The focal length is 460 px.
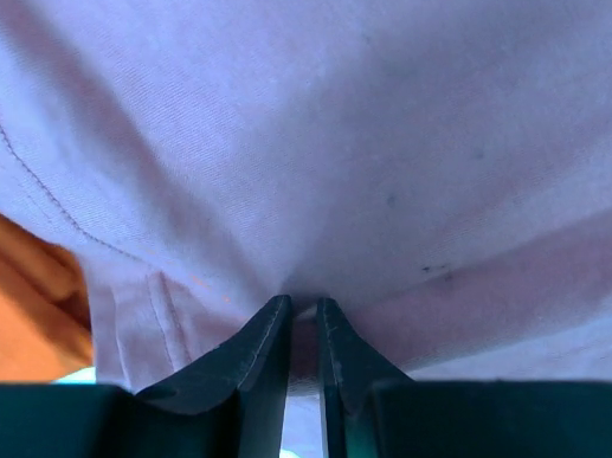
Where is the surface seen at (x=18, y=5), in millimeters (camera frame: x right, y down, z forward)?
(-69, -53, 115)

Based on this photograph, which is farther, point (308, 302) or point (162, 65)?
point (308, 302)

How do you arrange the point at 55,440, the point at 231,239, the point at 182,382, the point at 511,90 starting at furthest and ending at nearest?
the point at 231,239 → the point at 511,90 → the point at 182,382 → the point at 55,440

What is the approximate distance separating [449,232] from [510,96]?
3.8cm

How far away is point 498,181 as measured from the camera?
0.12 meters

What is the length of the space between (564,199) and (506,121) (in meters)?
0.03

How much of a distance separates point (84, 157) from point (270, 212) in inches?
2.04

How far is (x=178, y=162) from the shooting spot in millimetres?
130

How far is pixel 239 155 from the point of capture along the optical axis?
0.13 metres

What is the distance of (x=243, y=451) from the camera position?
6.9 cm

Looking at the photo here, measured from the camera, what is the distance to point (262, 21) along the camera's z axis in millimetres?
109

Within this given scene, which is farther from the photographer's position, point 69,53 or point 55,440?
point 69,53

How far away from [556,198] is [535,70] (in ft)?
0.11

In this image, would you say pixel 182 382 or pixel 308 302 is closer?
pixel 182 382

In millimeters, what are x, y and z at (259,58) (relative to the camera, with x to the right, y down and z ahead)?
(-11, -41, 113)

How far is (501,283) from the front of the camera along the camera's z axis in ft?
0.43

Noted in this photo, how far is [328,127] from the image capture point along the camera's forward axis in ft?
0.39

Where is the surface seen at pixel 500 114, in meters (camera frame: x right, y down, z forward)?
(0.047, -0.028, 0.111)

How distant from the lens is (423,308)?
140 millimetres

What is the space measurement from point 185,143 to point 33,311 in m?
0.08

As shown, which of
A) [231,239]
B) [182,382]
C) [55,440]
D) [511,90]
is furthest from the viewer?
[231,239]

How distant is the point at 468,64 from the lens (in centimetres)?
10.7

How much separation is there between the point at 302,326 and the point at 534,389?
0.12 metres
